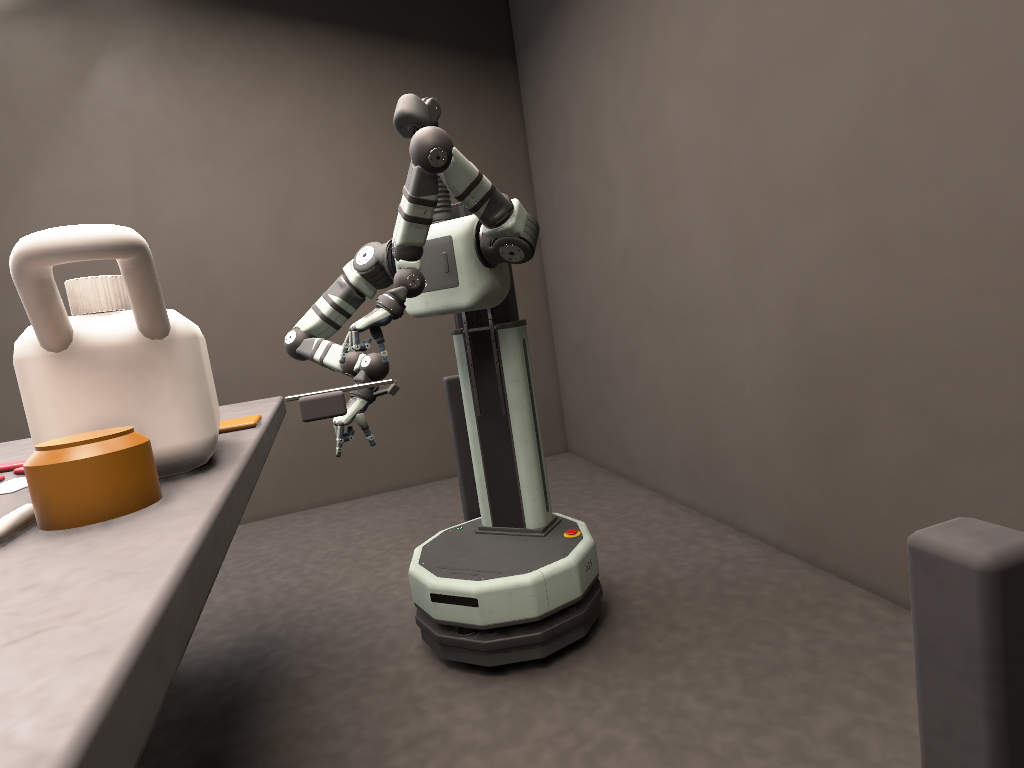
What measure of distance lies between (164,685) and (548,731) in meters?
1.07

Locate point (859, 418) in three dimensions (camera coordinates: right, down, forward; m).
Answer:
(0.900, 0.089, 1.574)

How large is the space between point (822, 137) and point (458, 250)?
0.96 metres

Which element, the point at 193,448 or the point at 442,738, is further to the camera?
the point at 442,738

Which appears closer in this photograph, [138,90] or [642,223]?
[642,223]

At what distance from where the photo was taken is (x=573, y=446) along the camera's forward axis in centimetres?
352.4

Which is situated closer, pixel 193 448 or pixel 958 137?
pixel 193 448

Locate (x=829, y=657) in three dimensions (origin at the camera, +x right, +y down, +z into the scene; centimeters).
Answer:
(72.7, 62.6, 139.2)

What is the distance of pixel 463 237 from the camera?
1.45 metres

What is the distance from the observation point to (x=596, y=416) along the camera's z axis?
3.14m

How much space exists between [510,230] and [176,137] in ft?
7.67

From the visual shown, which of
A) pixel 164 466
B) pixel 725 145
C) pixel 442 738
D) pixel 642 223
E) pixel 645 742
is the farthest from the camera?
pixel 642 223

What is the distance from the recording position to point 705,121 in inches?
76.56

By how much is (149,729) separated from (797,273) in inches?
68.64

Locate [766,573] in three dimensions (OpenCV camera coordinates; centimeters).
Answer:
(76.3, 56.8, 182.1)

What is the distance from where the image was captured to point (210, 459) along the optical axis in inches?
37.78

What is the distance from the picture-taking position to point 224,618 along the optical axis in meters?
2.04

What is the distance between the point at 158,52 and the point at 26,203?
0.91 metres

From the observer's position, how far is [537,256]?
346.2cm

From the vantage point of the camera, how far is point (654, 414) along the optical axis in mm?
2573

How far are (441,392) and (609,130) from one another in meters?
1.59

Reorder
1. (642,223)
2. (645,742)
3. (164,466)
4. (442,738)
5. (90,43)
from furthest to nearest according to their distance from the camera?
(90,43), (642,223), (442,738), (645,742), (164,466)

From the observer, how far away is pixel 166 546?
54.9 cm
